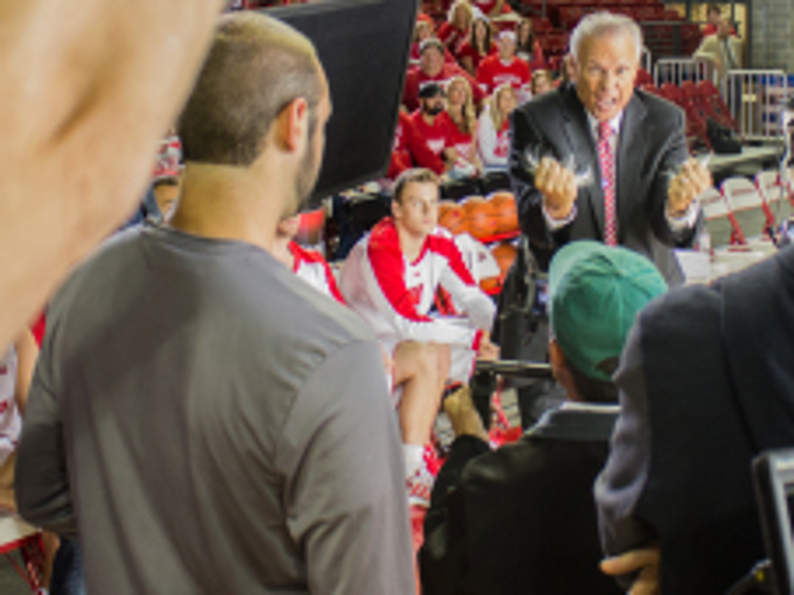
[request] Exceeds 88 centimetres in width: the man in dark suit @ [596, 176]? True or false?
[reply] False
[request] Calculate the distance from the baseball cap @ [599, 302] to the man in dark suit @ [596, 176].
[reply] Around 143 centimetres
